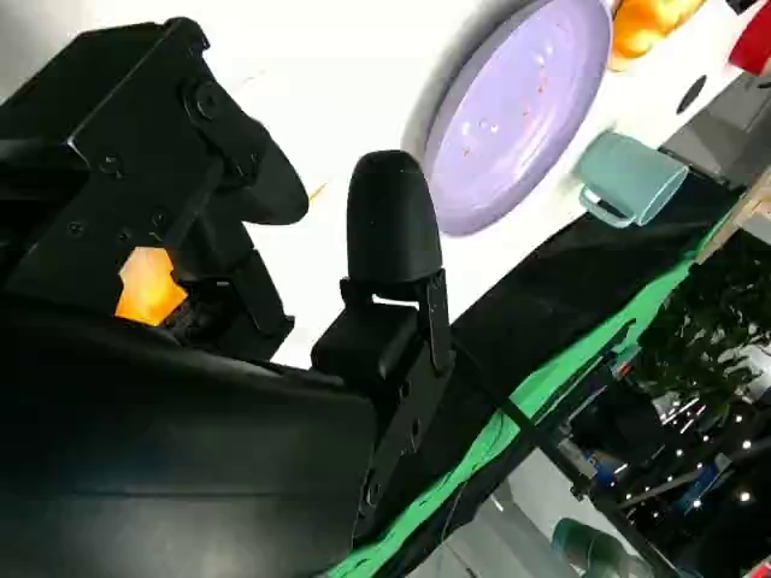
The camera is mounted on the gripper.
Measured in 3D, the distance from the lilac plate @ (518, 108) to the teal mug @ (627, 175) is 207 mm.
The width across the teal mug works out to 113 mm.
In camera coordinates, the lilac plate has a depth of 372 mm.
